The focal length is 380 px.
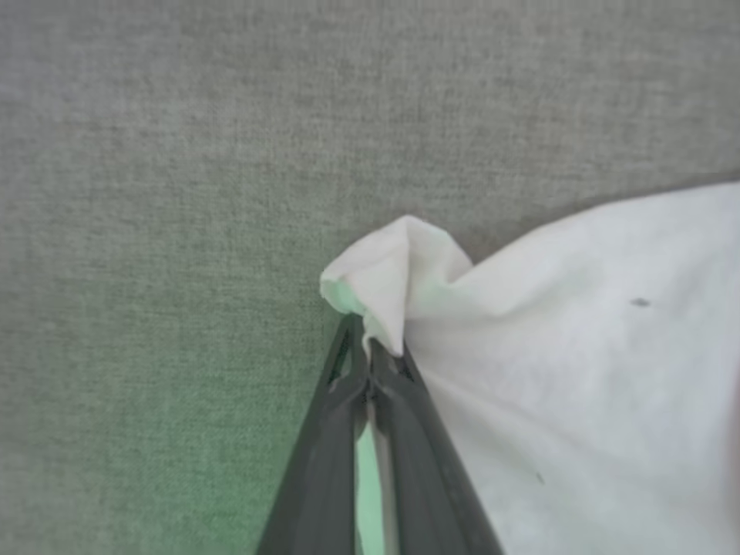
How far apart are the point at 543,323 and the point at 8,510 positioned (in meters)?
0.157

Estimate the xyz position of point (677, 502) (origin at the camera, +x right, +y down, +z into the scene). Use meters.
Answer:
(0.081, 0.060, 0.097)

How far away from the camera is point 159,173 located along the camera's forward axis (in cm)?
9.1

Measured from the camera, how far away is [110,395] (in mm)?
98

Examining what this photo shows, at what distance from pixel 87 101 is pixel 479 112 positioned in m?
0.095

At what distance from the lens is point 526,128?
8.9 centimetres

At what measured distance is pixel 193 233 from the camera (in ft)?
0.302

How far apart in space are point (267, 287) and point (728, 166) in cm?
11.8

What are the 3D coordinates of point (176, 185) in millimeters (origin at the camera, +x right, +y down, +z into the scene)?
(-47, -22, 91)

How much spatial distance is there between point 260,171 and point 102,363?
6.4cm

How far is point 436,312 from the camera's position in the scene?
0.294 ft

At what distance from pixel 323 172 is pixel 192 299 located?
0.045 metres

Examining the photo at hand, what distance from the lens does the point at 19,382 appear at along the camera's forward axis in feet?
0.323

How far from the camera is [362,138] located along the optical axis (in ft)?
0.292

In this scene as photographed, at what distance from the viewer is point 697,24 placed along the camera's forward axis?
8.6cm

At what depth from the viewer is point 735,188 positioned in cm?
8.9

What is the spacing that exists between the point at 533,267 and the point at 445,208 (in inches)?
0.98

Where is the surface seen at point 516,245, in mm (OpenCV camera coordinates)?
(35, -8, 90)
